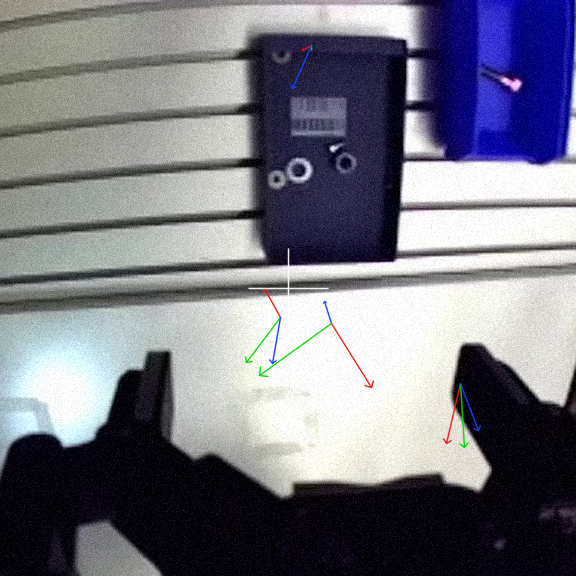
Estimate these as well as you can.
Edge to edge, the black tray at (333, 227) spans 5.3 inches.
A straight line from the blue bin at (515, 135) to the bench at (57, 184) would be 17.6 inches long.
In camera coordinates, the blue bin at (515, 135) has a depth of 20.1 inches.
